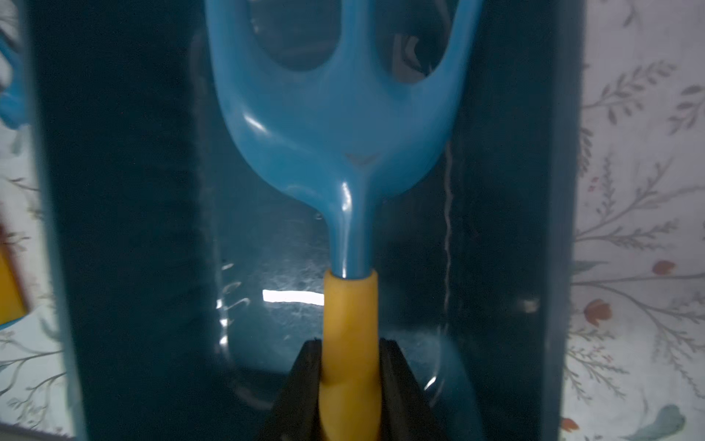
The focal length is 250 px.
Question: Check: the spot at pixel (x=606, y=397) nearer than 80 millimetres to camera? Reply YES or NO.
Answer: NO.

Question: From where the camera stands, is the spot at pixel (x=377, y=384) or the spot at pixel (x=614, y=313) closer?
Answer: The spot at pixel (x=377, y=384).

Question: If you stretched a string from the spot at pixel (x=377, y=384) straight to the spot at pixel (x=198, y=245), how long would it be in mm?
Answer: Approximately 110 millimetres.

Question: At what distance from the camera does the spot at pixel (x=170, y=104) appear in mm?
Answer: Approximately 113 millimetres.

